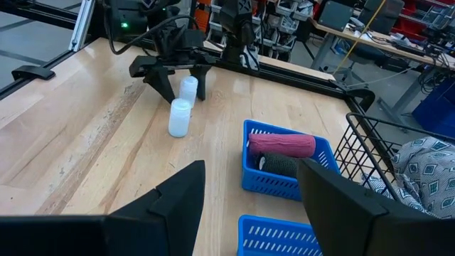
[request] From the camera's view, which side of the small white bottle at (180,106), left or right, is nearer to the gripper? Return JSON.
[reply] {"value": "right"}
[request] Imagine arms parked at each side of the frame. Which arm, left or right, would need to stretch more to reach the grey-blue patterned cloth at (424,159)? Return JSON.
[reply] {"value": "left"}
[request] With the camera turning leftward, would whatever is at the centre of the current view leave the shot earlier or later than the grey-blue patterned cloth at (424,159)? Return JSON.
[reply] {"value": "later"}
